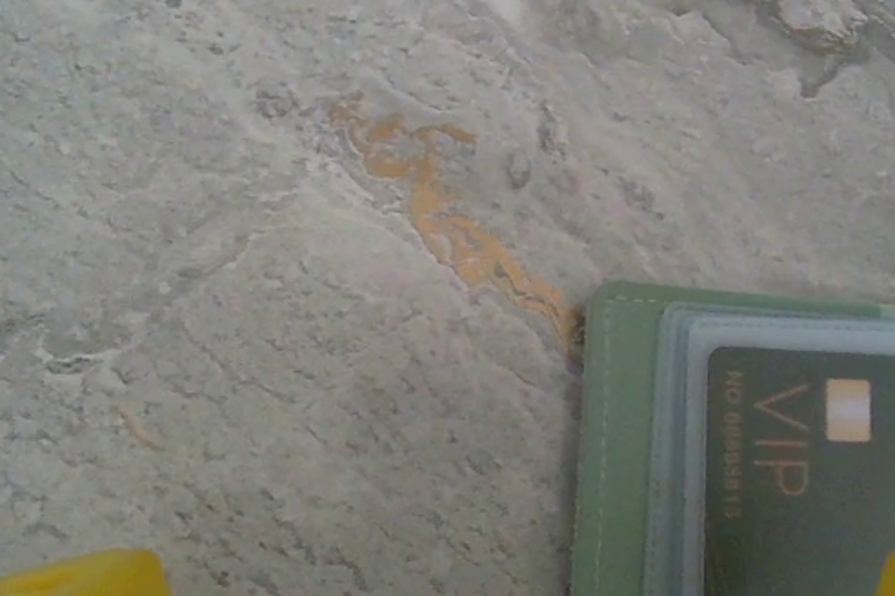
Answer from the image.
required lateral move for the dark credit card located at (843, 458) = right
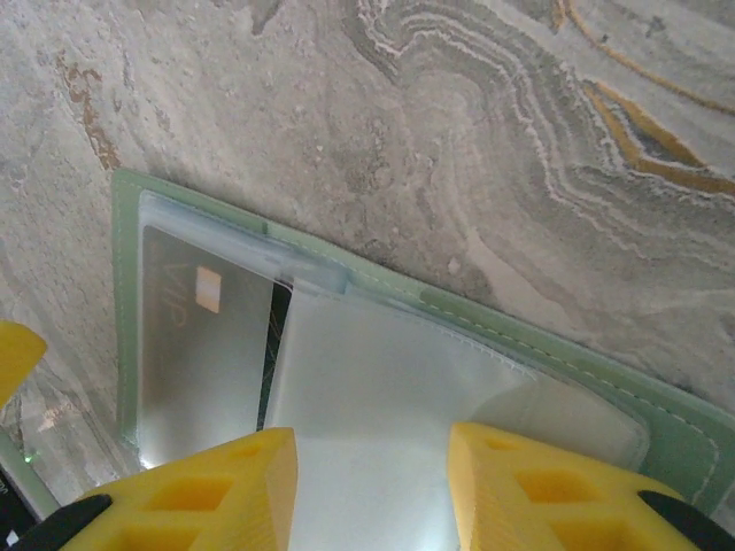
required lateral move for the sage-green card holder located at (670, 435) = right
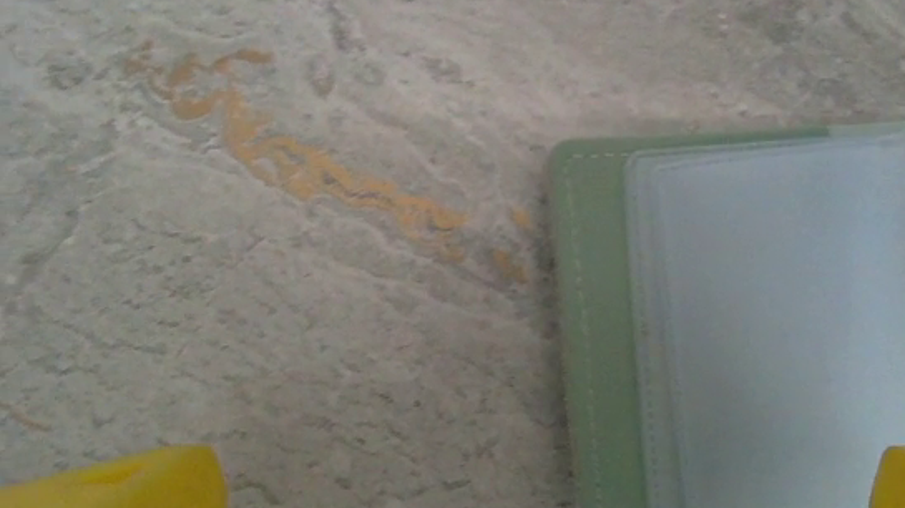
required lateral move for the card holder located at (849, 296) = right
